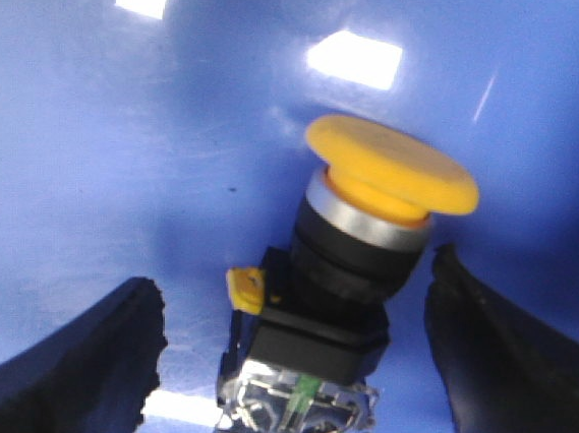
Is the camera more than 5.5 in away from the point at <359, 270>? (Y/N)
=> N
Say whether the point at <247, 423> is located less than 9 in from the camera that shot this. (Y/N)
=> Y
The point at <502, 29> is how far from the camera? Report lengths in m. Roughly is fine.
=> 0.12 m
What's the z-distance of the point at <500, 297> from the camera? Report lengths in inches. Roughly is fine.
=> 4 in
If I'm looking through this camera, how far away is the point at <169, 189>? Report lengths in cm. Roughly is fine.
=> 13 cm
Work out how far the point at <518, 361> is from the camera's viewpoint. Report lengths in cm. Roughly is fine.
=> 8 cm
